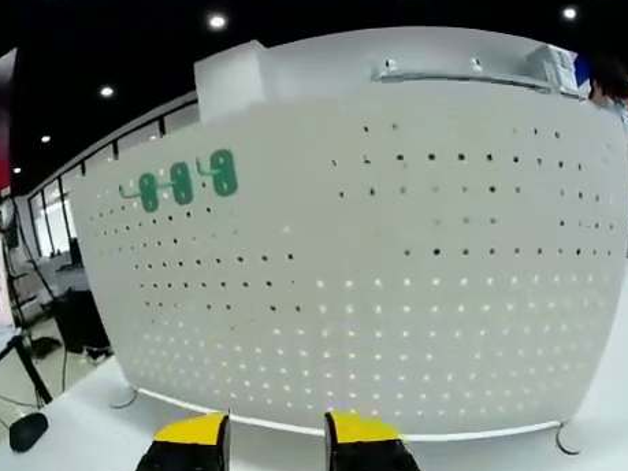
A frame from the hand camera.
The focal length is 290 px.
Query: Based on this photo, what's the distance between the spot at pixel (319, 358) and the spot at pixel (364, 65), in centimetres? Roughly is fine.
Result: Roughly 277 cm in a straight line.
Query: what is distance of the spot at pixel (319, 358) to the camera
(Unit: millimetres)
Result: About 274 mm from the camera.
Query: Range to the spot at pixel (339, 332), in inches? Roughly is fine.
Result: Its depth is about 10 in.
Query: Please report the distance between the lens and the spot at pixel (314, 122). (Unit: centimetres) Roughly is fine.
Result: It's about 23 cm away.
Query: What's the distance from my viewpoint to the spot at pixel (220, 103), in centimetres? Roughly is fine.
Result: Roughly 248 cm from the viewpoint.
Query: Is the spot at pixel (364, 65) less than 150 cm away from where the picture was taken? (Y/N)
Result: N
